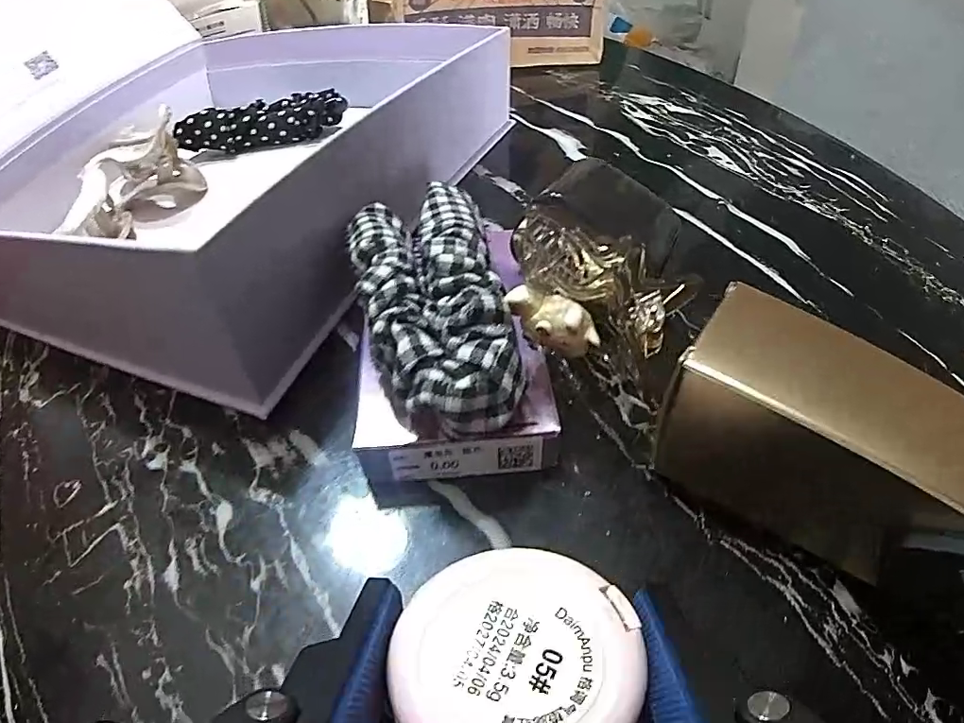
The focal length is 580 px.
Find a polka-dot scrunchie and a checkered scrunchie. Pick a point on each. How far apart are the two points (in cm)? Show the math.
Polka-dot scrunchie: pixel (262, 117), depth ≈ 25.4 cm
Checkered scrunchie: pixel (434, 304), depth ≈ 13.2 cm
Offset in the image plane ≈ 18.2 cm
Depth offset = 25.4 − 13.2 = 12.2 cm
Total distance = √(offset in the image plane² + depth offset²) = √(18.2² + 12.2²) = 21.9 cm
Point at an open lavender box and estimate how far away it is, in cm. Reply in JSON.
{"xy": [229, 297], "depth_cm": 13.1}
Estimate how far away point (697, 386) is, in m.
0.12
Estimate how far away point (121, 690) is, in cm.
11.0
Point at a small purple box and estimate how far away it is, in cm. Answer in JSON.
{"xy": [461, 453], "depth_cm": 14.0}
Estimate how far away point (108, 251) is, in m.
0.12
